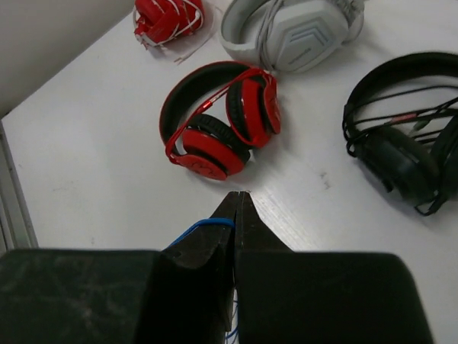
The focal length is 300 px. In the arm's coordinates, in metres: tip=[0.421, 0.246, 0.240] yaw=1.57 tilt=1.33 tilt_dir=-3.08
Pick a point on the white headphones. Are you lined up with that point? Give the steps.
White headphones: at (314, 21)
Where the gripper would land if lowered straight down: (297, 259)
Gap right in the picture ~ 0.049 m
Gap up in the picture ~ 0.257 m
Picture right, in the arm's axes = (cos(yaw), sin(yaw)) = (cos(1.57), sin(1.57)) = (0.001, 1.000)
Picture up, in the arm's axes = (-sin(yaw), cos(yaw)) = (-1.000, 0.001)
Move = gap right * picture right + gap up * picture up = 0.049 * (0.001, 1.000) + 0.257 * (-1.000, 0.001) = (-0.257, 0.049) m
Goal = tip + move = (0.421, 0.246) + (-0.257, 0.049) = (0.164, 0.295) m
Length of the move = sqrt((-0.257)**2 + 0.049**2) = 0.262 m
Lined up (within 0.02 m)? 0.262 >= 0.02, so no
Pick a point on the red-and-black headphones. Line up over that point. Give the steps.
Red-and-black headphones: at (217, 147)
Where the gripper would land if lowered straight down: (297, 259)
Gap right in the picture ~ -0.072 m
Gap up in the picture ~ 0.112 m
Picture right, in the arm's axes = (cos(yaw), sin(yaw)) = (cos(1.57), sin(1.57)) = (0.001, 1.000)
Picture up, in the arm's axes = (-sin(yaw), cos(yaw)) = (-1.000, 0.001)
Move = gap right * picture right + gap up * picture up = -0.072 * (0.001, 1.000) + 0.112 * (-1.000, 0.001) = (-0.112, -0.072) m
Goal = tip + move = (0.421, 0.246) + (-0.112, -0.072) = (0.309, 0.174) m
Length of the move = sqrt((-0.112)**2 + (-0.072)**2) = 0.133 m
Lined up already (within 0.02 m)? 0.133 >= 0.02, so no
